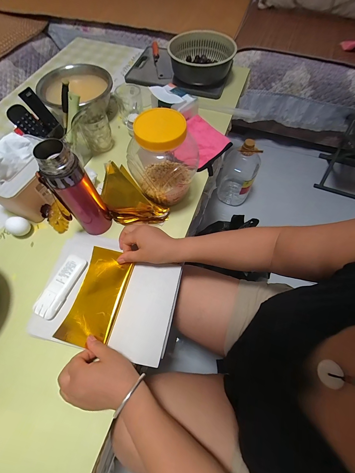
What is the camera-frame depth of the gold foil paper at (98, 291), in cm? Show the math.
Edges: (119, 252), (75, 345)
Physical size across the view: about 19.9 cm
Size in the image = sqrt((119 - 75)^2 + (345 - 252)^2) = 103 px
Focal length: about 210 px
Depth = focal length * physical size / size in the image = 210 * 19.9 / 103 = 40.6 cm
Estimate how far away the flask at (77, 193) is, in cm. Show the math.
Edges: (36, 145), (110, 227)
Physical size across the view: about 21.1 cm
Size in the image = sqrt((110 - 36)^2 + (227 - 145)^2) = 110 px
Depth = focal length * physical size / size in the image = 210 * 21.1 / 110 = 40.3 cm
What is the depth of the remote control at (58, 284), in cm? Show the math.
Edges: (80, 257), (40, 316)
Physical size across the view: about 14.0 cm
Size in the image = sqrt((80 - 40)^2 + (316 - 257)^2) = 71 px
Depth = focal length * physical size / size in the image = 210 * 14.0 / 71 = 41.4 cm
